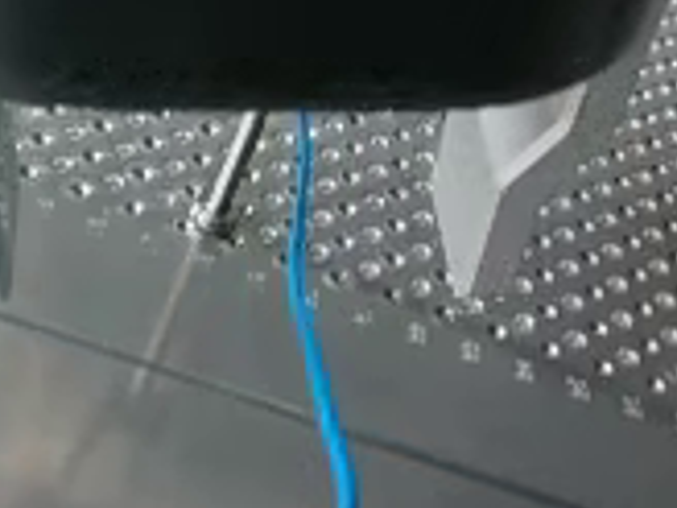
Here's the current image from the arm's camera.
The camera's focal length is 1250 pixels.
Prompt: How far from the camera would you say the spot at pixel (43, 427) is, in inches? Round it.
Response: 14 inches, roughly.

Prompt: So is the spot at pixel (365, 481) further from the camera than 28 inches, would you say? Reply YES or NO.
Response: NO.

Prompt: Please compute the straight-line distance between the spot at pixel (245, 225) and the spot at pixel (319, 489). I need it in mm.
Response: That's roughly 114 millimeters.

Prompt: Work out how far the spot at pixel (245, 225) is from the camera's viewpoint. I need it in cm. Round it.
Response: About 46 centimeters from the camera.

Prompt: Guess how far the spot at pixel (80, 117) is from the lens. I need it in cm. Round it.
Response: 47 centimeters, roughly.

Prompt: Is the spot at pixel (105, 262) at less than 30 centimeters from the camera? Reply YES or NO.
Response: NO.

